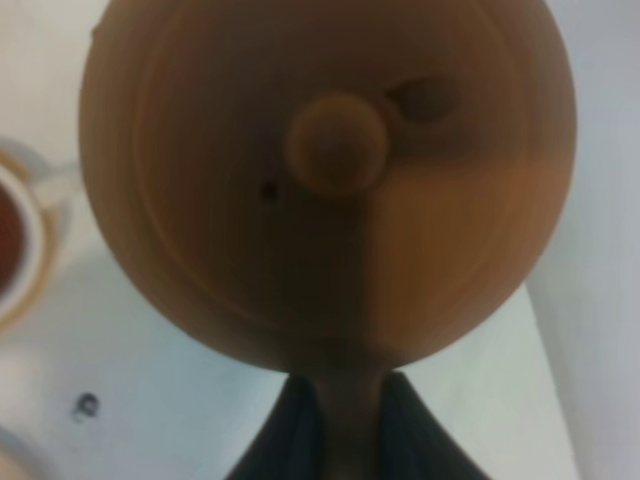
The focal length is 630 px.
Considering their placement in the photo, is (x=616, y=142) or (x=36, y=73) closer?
(x=36, y=73)

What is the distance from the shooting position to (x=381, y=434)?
0.099m

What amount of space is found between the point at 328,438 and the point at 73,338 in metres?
0.169

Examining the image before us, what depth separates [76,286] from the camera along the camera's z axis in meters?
0.242

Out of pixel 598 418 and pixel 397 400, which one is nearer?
pixel 397 400

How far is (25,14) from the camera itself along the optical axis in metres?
0.230

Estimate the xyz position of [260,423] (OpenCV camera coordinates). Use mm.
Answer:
(-28, 85, 295)

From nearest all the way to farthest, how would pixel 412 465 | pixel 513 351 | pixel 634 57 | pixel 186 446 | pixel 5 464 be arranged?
1. pixel 412 465
2. pixel 5 464
3. pixel 186 446
4. pixel 634 57
5. pixel 513 351

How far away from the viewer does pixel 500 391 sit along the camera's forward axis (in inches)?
15.88

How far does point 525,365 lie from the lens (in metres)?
0.418

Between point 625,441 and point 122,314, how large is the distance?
0.383 metres

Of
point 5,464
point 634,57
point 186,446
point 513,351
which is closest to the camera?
point 5,464

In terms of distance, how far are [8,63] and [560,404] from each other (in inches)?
15.56

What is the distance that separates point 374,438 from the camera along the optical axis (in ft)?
0.342

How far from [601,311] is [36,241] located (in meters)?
0.339

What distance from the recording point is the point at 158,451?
0.265 metres

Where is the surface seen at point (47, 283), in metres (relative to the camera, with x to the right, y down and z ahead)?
(-0.101, 0.016, 0.236)

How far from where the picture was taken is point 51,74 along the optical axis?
0.236 metres

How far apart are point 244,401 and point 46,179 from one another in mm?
129

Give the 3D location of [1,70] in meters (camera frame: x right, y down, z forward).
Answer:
(-0.112, -0.060, 0.226)

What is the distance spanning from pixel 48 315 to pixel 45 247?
0.028 meters

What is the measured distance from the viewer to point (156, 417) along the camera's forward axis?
26.4 centimetres

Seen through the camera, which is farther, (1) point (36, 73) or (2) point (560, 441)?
(2) point (560, 441)
